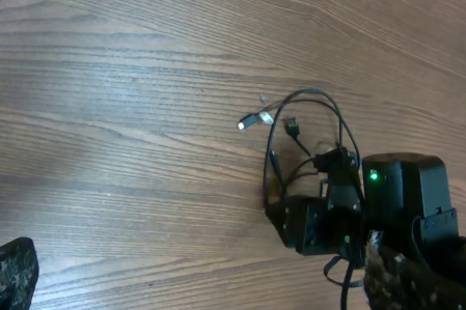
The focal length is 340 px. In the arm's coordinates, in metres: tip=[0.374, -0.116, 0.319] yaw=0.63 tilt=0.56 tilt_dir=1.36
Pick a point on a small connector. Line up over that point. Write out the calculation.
Small connector: pixel (250, 119)
Spot straight below the gripper: (86, 144)
Gap right in the image: about 0.219 m
Gap up in the image: about 0.029 m
Image right, in the arm's axes = (cos(yaw), sin(yaw)) = (cos(0.63), sin(0.63)) = (0.808, 0.589)
Image up, in the arm's axes = (-sin(yaw), cos(yaw)) = (-0.589, 0.808)
Move = gap right * image right + gap up * image up = 0.219 * (0.808, 0.589) + 0.029 * (-0.589, 0.808) = (0.160, 0.152) m
Target = tip + move = (0.374, -0.116) + (0.160, 0.152) = (0.534, 0.036) m
Distance to move = sqrt(0.160^2 + 0.152^2) = 0.221 m
Lined up to begin with (within 0.02 m)? 0.221 >= 0.02, so no
